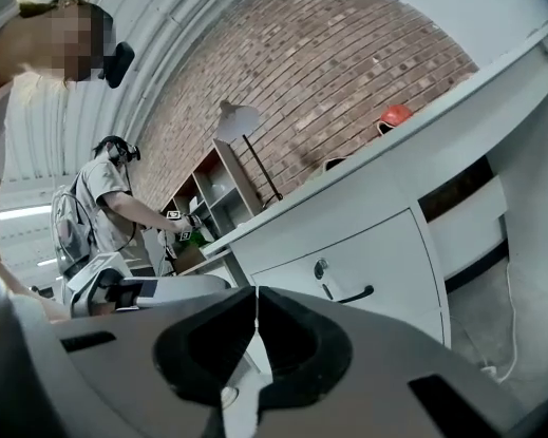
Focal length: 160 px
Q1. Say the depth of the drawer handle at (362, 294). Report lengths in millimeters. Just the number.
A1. 218

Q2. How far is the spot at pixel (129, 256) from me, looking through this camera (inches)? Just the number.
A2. 20.9

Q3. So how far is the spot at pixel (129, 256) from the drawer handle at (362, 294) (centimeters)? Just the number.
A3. 82.6

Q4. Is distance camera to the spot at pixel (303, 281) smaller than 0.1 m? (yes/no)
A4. no

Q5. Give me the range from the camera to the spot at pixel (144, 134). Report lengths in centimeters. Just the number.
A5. 140.6

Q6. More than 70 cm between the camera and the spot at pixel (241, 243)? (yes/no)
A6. no

